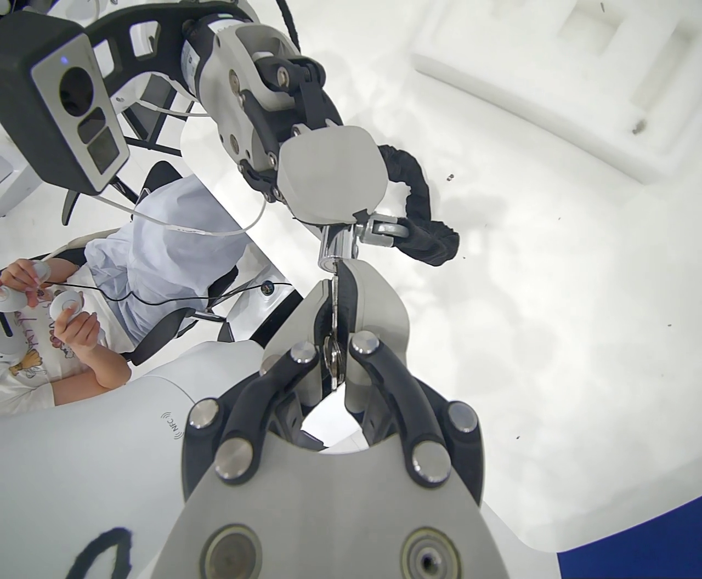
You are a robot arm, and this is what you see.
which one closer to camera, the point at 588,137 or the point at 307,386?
the point at 307,386
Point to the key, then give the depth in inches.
335,316, 4.5in
